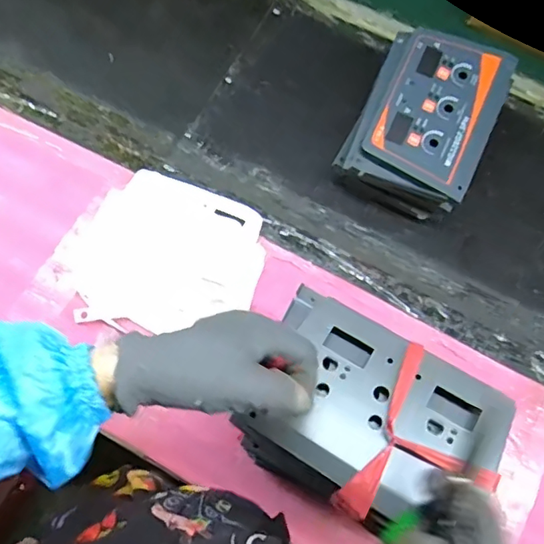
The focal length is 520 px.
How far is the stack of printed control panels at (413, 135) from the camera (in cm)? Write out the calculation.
Endpoints: (466, 39), (385, 203)
Actual span ≈ 22.6 cm
Span in pixels = √((466 − 385)² + (203 − 39)²) = 183 px
Distance = focal length × actual span / span in pixels = 520 × 22.6 / 183 = 64.2 cm
